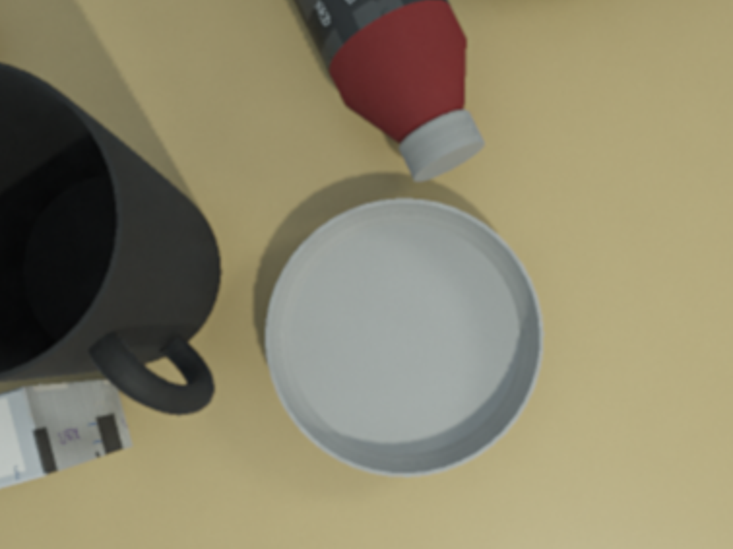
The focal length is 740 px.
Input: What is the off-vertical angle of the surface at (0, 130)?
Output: 1 deg
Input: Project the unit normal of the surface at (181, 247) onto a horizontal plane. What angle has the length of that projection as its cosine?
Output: 2 deg
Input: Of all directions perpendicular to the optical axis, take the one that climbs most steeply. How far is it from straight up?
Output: 83 deg
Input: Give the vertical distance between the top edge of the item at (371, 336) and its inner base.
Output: 1.5 cm
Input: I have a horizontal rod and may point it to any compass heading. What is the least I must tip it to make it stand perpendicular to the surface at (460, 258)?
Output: 90 deg
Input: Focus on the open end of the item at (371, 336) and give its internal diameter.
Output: 10.5 cm
